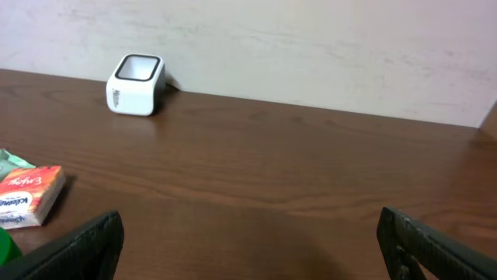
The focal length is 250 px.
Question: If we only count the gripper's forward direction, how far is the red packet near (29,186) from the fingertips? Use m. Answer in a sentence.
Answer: The fingertips would draw level with the red packet near (29,186) after a forward move of 0.149 meters.

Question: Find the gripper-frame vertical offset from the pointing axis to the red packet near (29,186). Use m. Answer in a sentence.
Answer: The gripper's vertical error to the red packet near (29,186), expressed in its own frame, is 0.086 meters down.

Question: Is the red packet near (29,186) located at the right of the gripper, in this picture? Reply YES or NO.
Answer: NO

